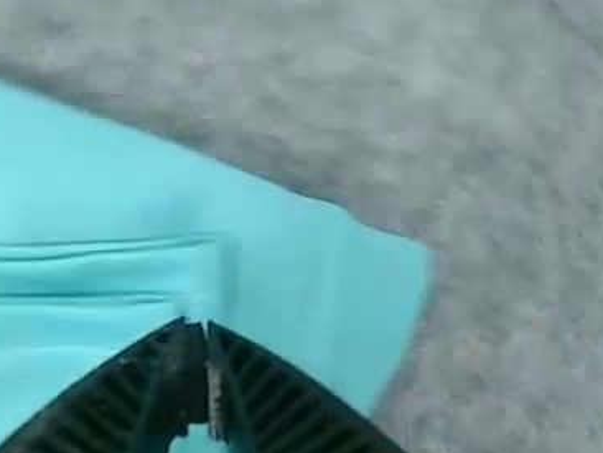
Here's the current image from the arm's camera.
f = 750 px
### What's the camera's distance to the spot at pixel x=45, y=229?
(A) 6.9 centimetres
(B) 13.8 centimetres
B

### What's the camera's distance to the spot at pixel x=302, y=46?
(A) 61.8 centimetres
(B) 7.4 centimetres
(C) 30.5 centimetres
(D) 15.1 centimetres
D

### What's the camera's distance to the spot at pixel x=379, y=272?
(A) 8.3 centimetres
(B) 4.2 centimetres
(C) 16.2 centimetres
C

